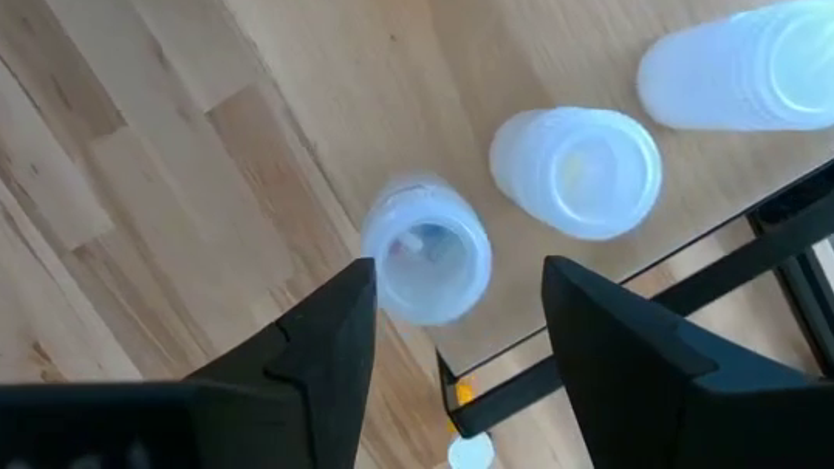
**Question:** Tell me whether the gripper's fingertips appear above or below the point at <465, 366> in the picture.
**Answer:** above

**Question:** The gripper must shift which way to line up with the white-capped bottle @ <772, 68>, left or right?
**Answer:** right

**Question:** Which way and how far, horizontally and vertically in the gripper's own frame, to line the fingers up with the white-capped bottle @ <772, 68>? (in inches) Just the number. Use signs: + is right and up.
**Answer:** (2.9, 1.6)

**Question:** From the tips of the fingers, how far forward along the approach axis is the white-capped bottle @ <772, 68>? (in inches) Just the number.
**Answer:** 1.0

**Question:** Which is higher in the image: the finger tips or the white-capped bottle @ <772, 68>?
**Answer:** the white-capped bottle @ <772, 68>

